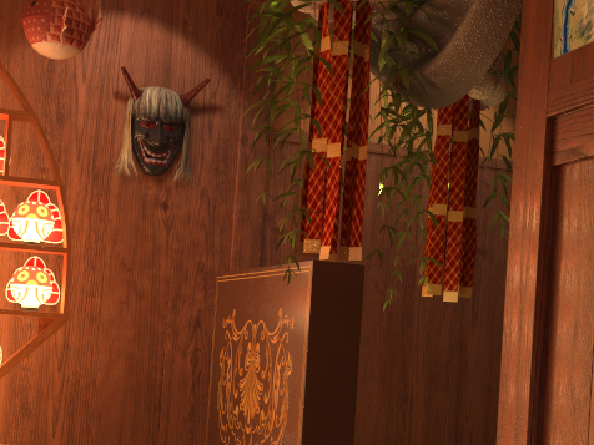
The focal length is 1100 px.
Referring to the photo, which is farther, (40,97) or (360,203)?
(40,97)

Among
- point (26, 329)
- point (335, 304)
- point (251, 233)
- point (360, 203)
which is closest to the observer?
point (335, 304)

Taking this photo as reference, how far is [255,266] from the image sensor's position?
14.9 ft

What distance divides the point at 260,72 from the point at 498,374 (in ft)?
5.48

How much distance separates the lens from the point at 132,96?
173 inches

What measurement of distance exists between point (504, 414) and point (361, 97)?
1.13 meters

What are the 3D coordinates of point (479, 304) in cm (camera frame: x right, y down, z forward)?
(80, 36, 485)

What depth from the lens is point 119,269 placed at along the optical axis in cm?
437

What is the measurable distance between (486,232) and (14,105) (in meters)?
2.07

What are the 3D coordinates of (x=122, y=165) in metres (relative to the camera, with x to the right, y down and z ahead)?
(-0.69, -0.22, 4.39)

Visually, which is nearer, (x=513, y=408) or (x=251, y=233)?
(x=513, y=408)

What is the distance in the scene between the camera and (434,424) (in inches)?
186

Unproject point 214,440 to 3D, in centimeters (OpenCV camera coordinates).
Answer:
(-26, 69, 345)

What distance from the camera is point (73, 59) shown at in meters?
4.39

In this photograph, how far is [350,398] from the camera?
288 cm

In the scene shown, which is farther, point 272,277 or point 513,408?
point 272,277

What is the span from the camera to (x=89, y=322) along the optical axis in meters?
4.31

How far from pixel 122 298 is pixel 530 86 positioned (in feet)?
7.99

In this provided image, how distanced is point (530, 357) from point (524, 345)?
0.03m

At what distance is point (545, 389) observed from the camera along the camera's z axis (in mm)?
2157

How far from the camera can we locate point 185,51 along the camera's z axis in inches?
179

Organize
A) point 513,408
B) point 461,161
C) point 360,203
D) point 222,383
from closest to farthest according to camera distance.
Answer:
point 513,408
point 360,203
point 222,383
point 461,161

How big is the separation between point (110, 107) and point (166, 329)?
0.91 meters
